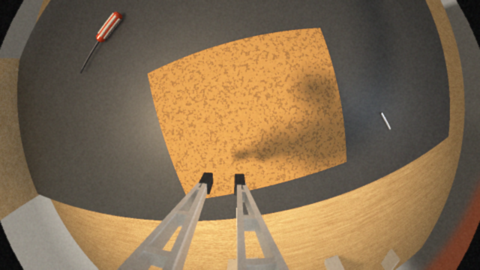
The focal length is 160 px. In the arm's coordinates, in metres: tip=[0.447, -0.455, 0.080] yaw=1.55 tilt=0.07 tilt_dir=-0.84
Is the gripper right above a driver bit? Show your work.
Driver bit: pixel (385, 121)
Where the gripper would land: (229, 158)
Gap right in the image: about 0.249 m
Gap up in the image: about 0.054 m
Image right, in the arm's axes = (cos(yaw), sin(yaw)) = (cos(1.55), sin(1.55)) = (0.021, 1.000)
Image up, in the arm's axes = (-sin(yaw), cos(yaw)) = (-1.000, 0.021)
Move = gap right * image right + gap up * image up = 0.249 * (0.021, 1.000) + 0.054 * (-1.000, 0.021) = (-0.049, 0.250) m
Target = tip + move = (0.447, -0.455) + (-0.049, 0.250) = (0.398, -0.205) m
Length of the move = sqrt((-0.049)^2 + 0.250^2) = 0.255 m
Lined up (within 0.02 m)? 0.255 >= 0.02, so no
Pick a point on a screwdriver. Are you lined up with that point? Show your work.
Screwdriver: pixel (105, 32)
Where the gripper would land: (229, 158)
Gap right in the image: about -0.219 m
Gap up in the image: about 0.193 m
Image right, in the arm's axes = (cos(yaw), sin(yaw)) = (cos(1.55), sin(1.55)) = (0.021, 1.000)
Image up, in the arm's axes = (-sin(yaw), cos(yaw)) = (-1.000, 0.021)
Move = gap right * image right + gap up * image up = -0.219 * (0.021, 1.000) + 0.193 * (-1.000, 0.021) = (-0.198, -0.215) m
Target = tip + move = (0.447, -0.455) + (-0.198, -0.215) = (0.249, -0.670) m
Length of the move = sqrt((-0.198)^2 + (-0.215)^2) = 0.292 m
Lined up (within 0.02 m)? 0.292 >= 0.02, so no
